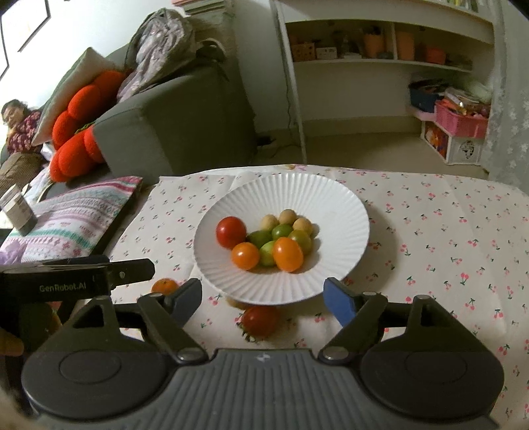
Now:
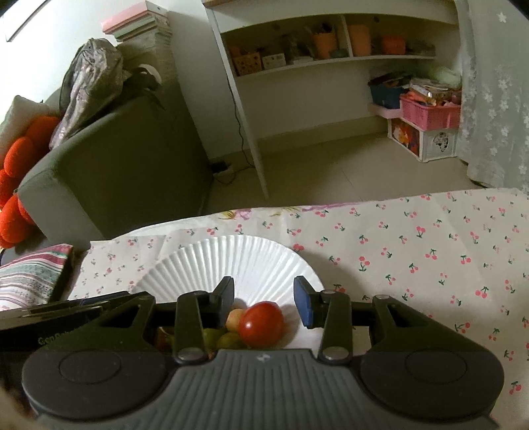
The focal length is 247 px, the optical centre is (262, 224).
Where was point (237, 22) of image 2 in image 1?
[300, 15]
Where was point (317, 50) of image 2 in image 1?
[366, 49]
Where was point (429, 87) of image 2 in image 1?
[462, 98]
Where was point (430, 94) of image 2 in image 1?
[461, 104]
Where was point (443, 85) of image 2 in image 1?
[475, 98]
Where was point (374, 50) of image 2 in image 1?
[416, 57]
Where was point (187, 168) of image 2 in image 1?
[239, 135]
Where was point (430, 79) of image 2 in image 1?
[464, 91]
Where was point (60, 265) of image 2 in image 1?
[129, 192]
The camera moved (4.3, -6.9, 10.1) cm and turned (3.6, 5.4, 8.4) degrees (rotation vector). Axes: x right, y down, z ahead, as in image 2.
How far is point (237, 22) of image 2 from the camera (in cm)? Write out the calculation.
In image 1: (300, 15)
Lens distortion: too large to triangulate
Depth ≈ 53.0 cm
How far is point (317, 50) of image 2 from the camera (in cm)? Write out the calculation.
In image 1: (366, 49)
Lens distortion: too large to triangulate
Depth ≈ 82.2 cm
